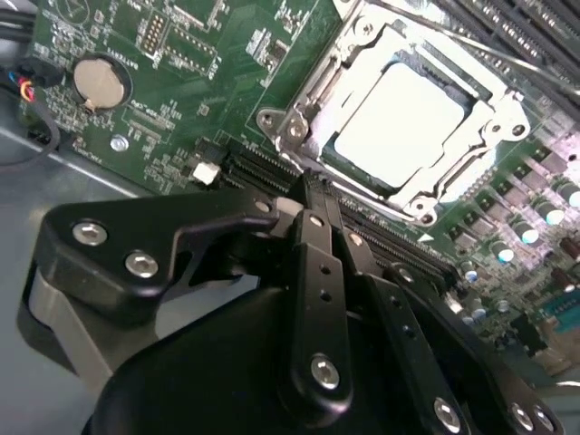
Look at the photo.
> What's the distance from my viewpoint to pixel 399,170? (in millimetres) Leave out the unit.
160
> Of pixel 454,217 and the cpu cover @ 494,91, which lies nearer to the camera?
cpu cover @ 494,91
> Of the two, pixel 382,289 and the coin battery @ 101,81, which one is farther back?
coin battery @ 101,81
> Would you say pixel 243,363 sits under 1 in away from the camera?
nope
